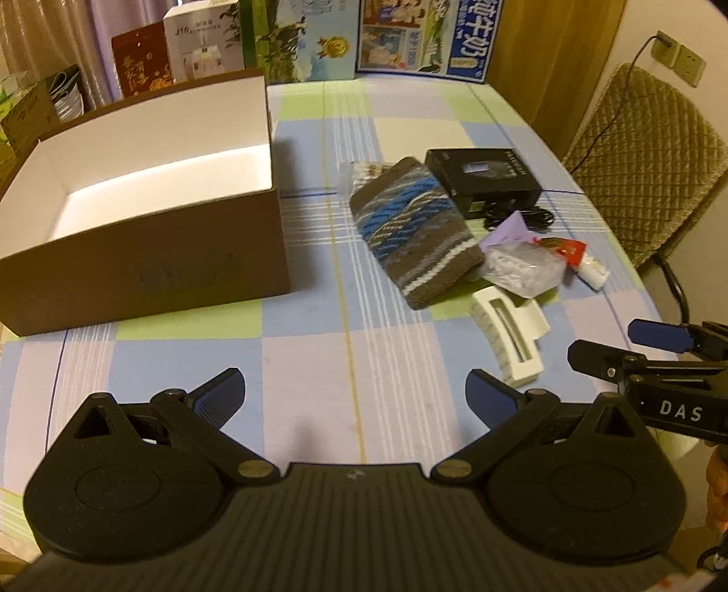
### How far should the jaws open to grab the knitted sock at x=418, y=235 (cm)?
about 8.6 cm

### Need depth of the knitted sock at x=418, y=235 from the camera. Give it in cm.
about 28.9 cm

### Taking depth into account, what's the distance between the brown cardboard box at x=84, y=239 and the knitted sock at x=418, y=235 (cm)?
about 26.6 cm

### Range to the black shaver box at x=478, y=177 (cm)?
about 33.8 cm

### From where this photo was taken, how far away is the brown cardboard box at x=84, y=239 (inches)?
about 7.0 in

